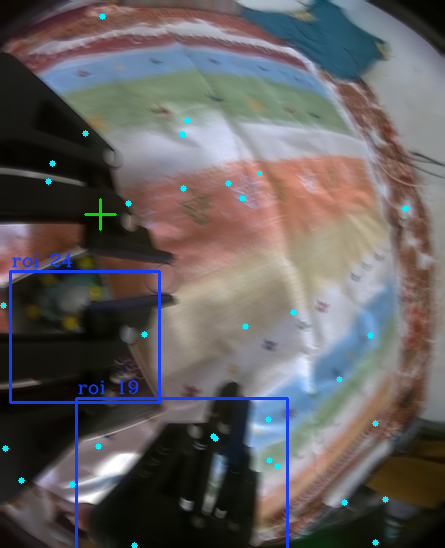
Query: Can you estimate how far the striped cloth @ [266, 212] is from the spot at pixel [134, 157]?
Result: approx 172 mm
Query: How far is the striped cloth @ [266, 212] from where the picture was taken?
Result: I'd estimate 253 mm.
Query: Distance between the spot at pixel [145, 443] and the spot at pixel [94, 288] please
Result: About 186 mm apart.
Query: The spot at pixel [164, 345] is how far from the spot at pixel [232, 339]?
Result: They're about 80 mm apart.
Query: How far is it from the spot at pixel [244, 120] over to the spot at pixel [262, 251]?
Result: Estimated: 195 mm.
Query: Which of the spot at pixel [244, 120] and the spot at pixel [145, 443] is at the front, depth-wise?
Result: The spot at pixel [145, 443] is the nearer one.
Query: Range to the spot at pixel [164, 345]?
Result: It's about 213 mm away.
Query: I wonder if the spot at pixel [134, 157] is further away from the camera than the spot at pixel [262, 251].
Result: No
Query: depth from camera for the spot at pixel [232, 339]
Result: That's 243 mm.
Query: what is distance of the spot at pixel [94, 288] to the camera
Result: I'd say 172 mm.
